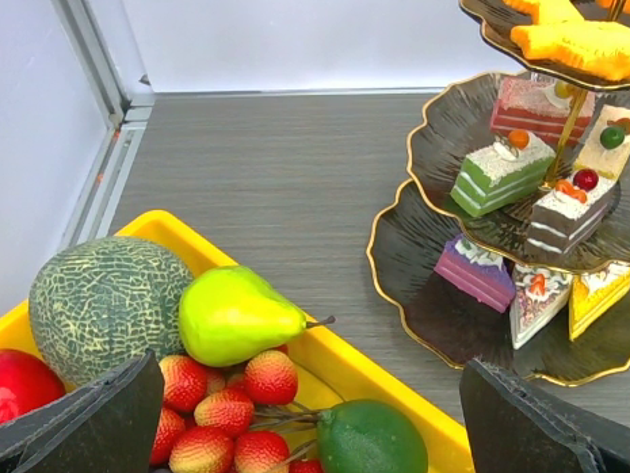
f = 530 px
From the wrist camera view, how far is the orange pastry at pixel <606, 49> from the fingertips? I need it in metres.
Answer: 0.208
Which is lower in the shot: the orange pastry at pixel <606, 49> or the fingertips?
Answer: the fingertips
